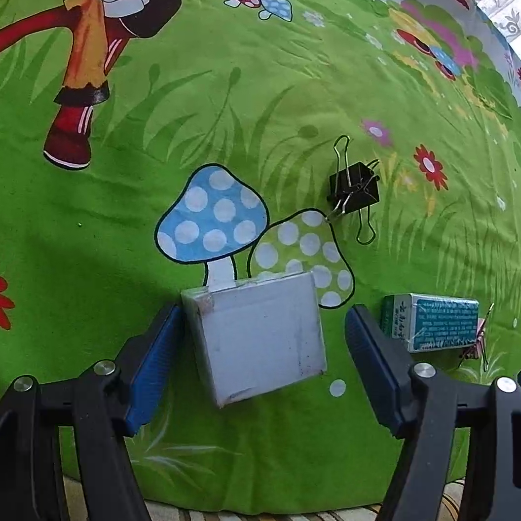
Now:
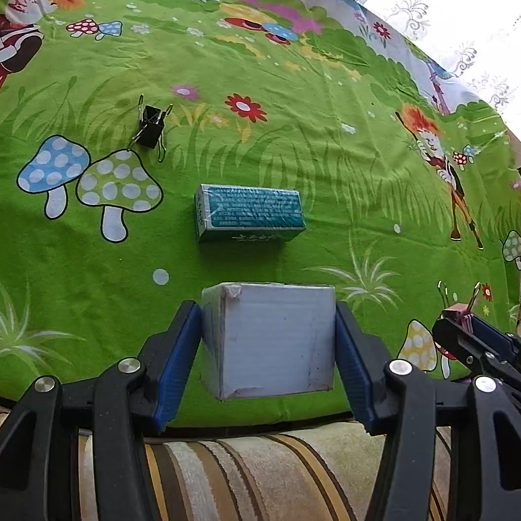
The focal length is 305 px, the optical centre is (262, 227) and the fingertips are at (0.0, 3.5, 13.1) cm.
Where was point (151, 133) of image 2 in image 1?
[358, 200]
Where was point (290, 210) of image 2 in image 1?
[471, 326]
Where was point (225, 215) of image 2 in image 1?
[426, 336]
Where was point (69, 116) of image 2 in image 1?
[236, 136]
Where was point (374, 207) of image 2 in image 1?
[506, 299]
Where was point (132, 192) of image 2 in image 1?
[321, 279]
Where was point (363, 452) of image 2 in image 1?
out of view
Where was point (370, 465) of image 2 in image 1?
out of view
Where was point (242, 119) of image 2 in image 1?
[429, 183]
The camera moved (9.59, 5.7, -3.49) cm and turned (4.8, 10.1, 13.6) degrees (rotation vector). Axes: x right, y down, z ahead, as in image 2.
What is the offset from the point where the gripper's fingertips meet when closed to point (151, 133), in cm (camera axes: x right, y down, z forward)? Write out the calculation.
Match in image 1: (358, 200)
Lens distortion: too large to triangulate
Depth by eye ~ 19.5 cm
Right of the camera ~ -7.8 cm
Down from the camera ~ -6.6 cm
From the fingertips = (right, down, depth) - fingertips = (-7.8, -6.6, 19.5) - (0.0, 3.5, 13.1) = (-7.8, -10.1, 6.4) cm
Is that point where the fingertips would close? no
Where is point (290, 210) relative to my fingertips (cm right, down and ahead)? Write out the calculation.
Match in image 1: (471, 326)
Lens distortion: too large to triangulate
Depth by eye ~ 20.2 cm
Right of the camera = (x - centre x) * depth / focal length = (290 - 262) * 20.2 / 305 = 1.9 cm
Down from the camera = (y - centre y) * depth / focal length = (210 - 227) * 20.2 / 305 = -1.1 cm
From the fingertips = (right, down, depth) - fingertips = (1.9, -1.1, 20.2) - (0.0, 3.5, 13.1) = (1.9, -4.6, 7.1) cm
Is that point where the fingertips would close? no
